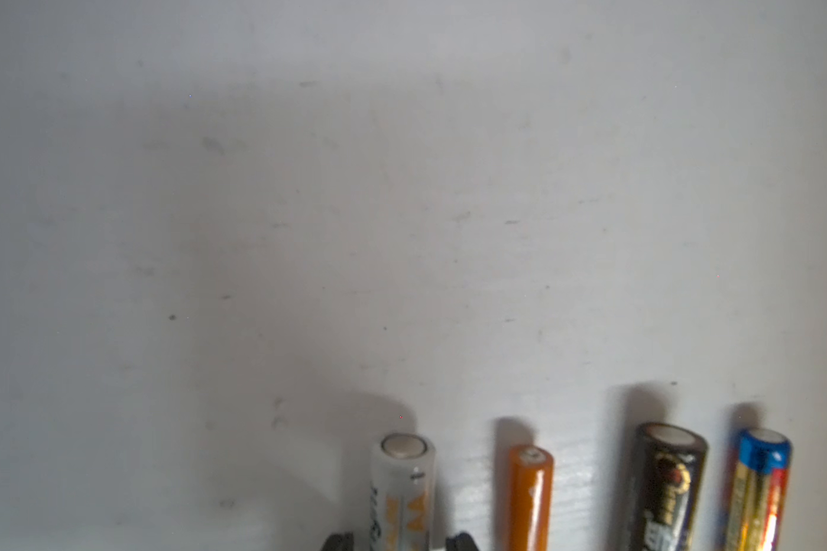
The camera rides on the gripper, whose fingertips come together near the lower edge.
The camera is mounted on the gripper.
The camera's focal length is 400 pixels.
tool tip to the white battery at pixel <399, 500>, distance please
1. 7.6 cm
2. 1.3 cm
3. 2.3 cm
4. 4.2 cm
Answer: 3
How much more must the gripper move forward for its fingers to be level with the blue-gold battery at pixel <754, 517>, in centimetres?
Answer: 0.6 cm
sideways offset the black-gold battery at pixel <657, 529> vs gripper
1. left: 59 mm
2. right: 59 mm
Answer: 2
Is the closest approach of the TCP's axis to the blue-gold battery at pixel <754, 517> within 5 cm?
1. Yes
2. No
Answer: 2
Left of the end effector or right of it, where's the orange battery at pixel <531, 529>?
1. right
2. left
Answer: 1
